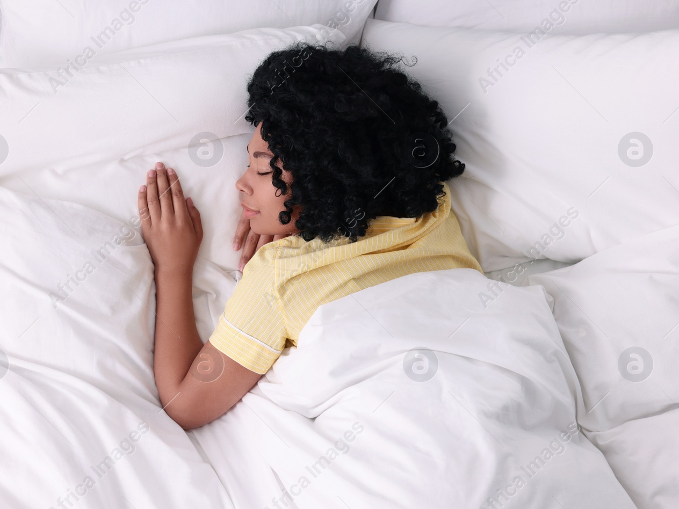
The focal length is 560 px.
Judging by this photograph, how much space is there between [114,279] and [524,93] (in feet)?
2.82

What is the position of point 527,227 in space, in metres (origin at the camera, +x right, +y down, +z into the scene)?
(0.39, -0.06, 1.17)

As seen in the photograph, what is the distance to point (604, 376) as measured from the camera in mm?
986

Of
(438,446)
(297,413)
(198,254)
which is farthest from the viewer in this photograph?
(198,254)

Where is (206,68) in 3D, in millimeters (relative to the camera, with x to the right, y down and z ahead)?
(-257, -359, 1070)

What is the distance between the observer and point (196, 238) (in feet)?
3.56

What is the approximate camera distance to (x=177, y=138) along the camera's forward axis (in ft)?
3.55

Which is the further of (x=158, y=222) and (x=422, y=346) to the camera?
(x=158, y=222)

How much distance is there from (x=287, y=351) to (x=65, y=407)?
0.37m

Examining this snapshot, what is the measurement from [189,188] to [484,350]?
24.9 inches

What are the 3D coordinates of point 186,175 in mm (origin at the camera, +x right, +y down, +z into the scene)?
(-304, -157, 1096)

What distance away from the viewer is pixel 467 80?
1173 mm

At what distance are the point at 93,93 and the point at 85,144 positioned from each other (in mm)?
94

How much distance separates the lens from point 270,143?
3.38 ft

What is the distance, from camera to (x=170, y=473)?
0.85 meters

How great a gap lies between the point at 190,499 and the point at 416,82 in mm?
880

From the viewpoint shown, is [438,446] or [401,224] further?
[401,224]

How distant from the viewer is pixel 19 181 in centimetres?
99

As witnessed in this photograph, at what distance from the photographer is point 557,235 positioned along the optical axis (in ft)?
3.80

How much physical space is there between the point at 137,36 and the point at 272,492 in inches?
35.8

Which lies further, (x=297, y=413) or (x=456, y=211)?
(x=456, y=211)

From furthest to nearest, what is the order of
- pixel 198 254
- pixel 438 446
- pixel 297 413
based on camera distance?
pixel 198 254 → pixel 297 413 → pixel 438 446

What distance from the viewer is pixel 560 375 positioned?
928 millimetres
